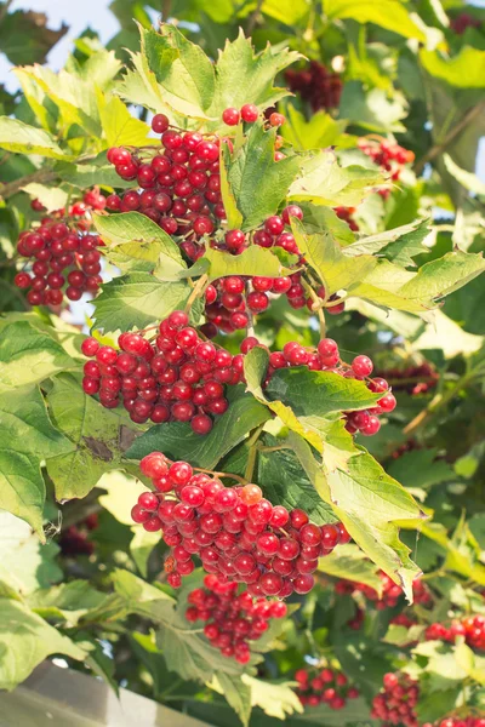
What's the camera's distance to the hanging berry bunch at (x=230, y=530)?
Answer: 19.7 inches
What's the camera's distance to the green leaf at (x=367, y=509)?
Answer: 19.2 inches
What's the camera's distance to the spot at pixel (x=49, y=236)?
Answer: 26.5 inches
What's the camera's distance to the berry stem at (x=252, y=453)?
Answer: 20.7 inches
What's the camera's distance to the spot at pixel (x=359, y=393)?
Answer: 19.7 inches
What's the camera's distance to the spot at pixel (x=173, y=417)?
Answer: 21.4 inches
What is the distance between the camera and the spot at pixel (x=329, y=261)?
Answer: 20.4 inches
